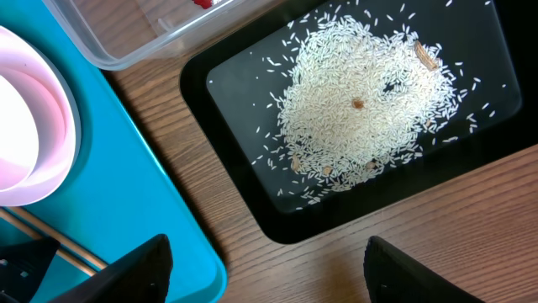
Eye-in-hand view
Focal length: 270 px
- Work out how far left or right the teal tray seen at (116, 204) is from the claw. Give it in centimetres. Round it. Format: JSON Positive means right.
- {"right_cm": -17}
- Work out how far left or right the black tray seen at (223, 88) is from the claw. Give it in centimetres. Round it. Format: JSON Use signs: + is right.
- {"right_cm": -4}
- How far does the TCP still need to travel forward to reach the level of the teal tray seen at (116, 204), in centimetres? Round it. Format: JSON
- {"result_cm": 18}
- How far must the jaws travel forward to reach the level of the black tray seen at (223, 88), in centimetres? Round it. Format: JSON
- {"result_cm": 19}
